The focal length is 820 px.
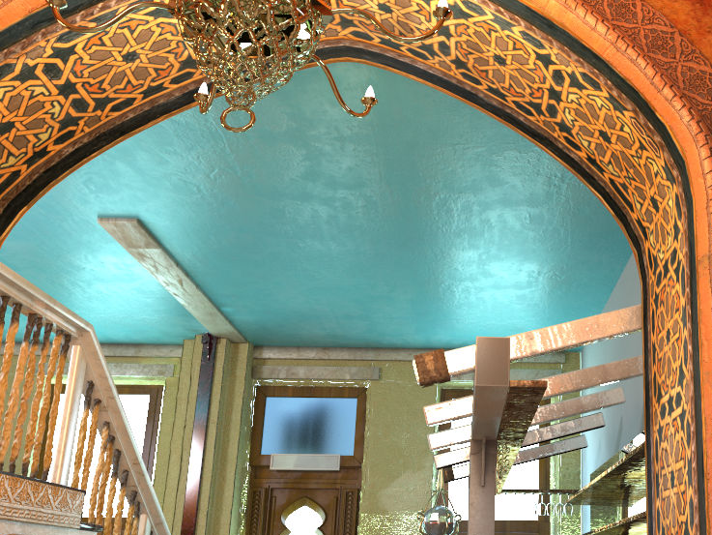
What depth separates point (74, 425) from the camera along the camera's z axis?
6014mm

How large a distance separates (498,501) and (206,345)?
4.34 m

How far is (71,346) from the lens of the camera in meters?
6.14

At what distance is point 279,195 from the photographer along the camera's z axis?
711 cm

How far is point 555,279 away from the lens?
332 inches

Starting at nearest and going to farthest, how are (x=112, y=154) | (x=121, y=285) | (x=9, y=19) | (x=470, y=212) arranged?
(x=9, y=19)
(x=112, y=154)
(x=470, y=212)
(x=121, y=285)

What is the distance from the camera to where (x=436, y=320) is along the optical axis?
32.9 ft

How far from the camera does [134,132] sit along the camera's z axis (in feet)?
16.8

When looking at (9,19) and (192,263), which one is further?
(192,263)

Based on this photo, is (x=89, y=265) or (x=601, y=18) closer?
(x=601, y=18)

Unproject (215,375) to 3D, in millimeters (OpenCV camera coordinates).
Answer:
(-1755, 1406, 10951)

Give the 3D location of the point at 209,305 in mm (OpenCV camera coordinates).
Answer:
(-1641, 451, 9838)

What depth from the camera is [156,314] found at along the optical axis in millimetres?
10443

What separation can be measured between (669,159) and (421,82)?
183cm

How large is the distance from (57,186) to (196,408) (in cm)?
427

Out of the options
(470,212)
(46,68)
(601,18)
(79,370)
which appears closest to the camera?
(601,18)

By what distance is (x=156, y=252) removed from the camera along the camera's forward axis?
840 centimetres

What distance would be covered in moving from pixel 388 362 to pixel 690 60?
318 inches

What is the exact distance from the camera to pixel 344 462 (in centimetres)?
1098

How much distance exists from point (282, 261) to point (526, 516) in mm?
4845

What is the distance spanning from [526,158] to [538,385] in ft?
8.50

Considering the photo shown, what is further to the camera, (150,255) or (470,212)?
(150,255)

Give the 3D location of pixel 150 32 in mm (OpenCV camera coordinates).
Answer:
(-1025, -1160, 4541)
